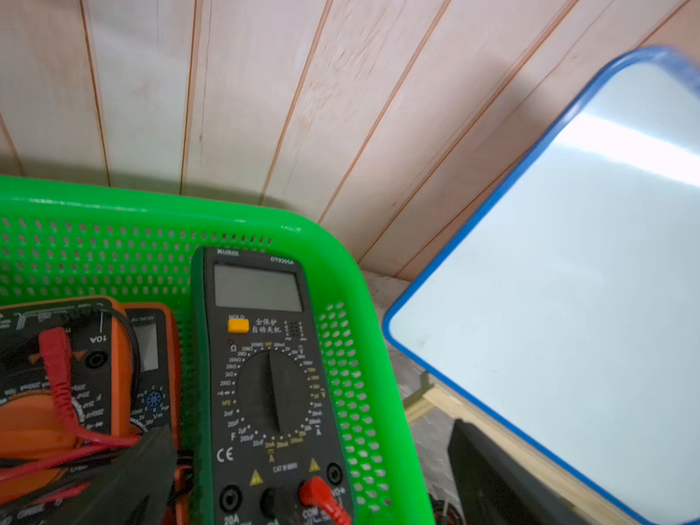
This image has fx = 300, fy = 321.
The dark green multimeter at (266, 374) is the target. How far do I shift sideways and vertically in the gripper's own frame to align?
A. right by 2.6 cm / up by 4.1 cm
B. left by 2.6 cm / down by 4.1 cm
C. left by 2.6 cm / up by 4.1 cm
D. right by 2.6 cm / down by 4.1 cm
B
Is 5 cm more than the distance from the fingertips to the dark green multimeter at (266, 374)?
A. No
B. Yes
A
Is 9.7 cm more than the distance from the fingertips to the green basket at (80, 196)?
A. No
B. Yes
A
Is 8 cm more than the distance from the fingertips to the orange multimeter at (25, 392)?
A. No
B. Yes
A
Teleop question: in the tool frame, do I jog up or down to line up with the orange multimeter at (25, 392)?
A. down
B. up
A
